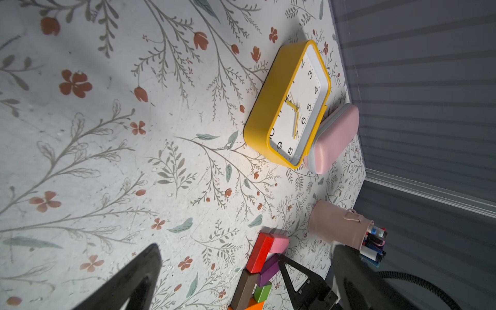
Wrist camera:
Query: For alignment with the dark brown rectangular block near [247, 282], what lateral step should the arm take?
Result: 1 millimetre to the left.
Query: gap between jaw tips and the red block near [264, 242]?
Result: About 216 millimetres.
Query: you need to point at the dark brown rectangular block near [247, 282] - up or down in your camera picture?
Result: Down.
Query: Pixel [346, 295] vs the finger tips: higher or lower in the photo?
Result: In the photo, pixel [346, 295] appears lower than the finger tips.
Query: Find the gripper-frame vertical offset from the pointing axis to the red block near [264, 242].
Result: The TCP, moving up or down in the gripper's frame to center on the red block near [264, 242], needs to go 166 millimetres down.
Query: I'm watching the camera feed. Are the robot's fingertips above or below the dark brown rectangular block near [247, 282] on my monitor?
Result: In the photo, the robot's fingertips are above the dark brown rectangular block near [247, 282].
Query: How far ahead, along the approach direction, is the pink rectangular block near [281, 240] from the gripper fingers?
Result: About 160 millimetres.
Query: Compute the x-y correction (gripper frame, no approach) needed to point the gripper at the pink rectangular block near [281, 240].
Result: Go 64 millimetres to the right and 192 millimetres down.
